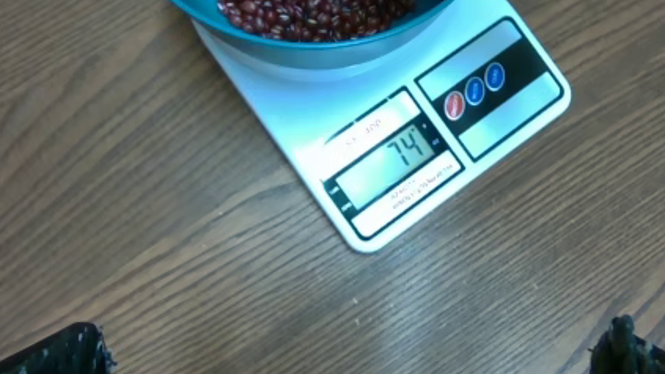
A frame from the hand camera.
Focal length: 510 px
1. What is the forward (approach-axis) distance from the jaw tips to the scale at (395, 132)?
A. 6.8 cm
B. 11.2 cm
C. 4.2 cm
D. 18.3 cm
D
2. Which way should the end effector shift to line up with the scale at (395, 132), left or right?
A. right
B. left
A
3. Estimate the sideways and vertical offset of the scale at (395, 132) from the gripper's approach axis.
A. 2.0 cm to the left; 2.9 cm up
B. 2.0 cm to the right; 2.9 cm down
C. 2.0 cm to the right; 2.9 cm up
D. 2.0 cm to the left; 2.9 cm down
B
